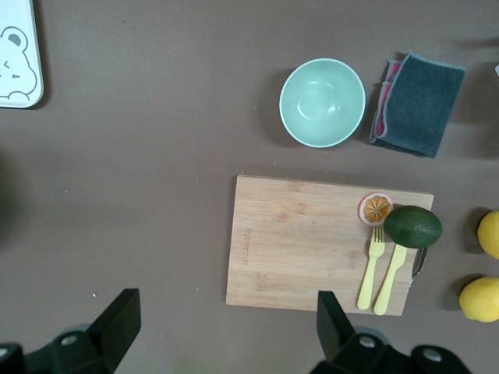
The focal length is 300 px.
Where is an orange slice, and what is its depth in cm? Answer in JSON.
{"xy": [375, 206], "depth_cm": 49.4}
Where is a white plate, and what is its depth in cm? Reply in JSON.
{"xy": [21, 82], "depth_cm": 44.5}
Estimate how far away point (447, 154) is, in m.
0.494
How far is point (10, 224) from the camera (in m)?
0.506
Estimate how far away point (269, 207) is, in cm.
49.4
